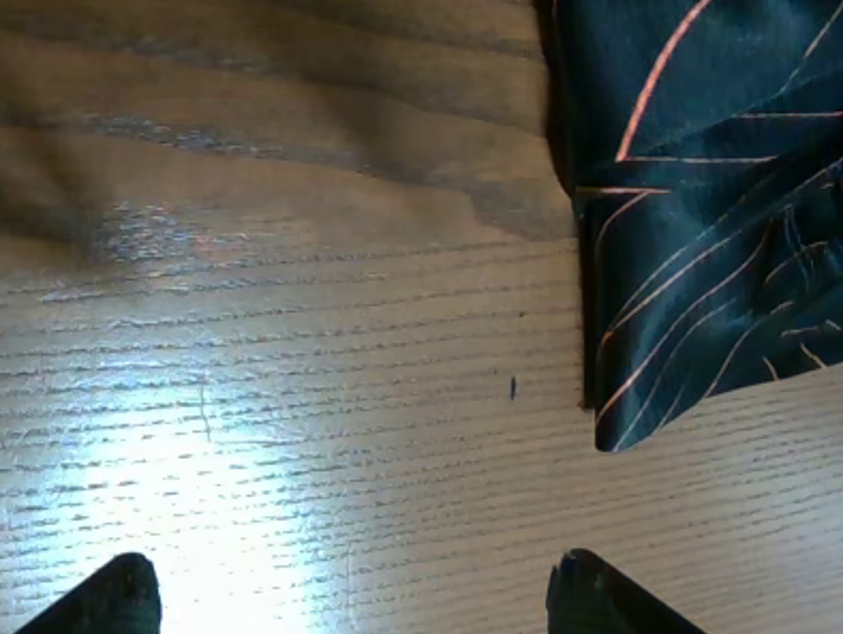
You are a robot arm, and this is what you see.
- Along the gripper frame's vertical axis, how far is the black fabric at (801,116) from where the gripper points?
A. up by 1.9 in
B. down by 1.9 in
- A
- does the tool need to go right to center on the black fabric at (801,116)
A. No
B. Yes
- B
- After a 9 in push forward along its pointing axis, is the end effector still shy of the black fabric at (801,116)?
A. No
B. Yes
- A
